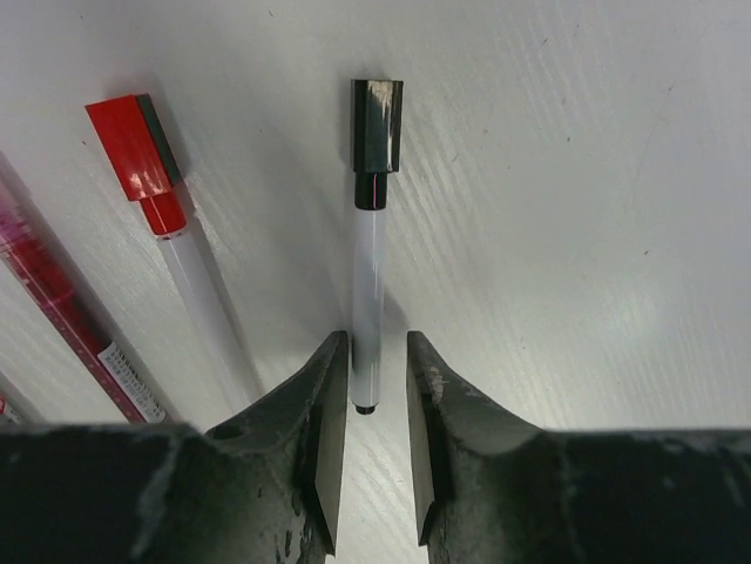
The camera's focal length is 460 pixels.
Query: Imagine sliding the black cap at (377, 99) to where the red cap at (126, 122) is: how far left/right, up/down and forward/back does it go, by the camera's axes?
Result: Left by 5.7 cm; down by 0.9 cm; back by 1.0 cm.
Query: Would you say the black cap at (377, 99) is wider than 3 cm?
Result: No.
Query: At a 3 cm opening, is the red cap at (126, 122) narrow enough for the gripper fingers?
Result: Yes.
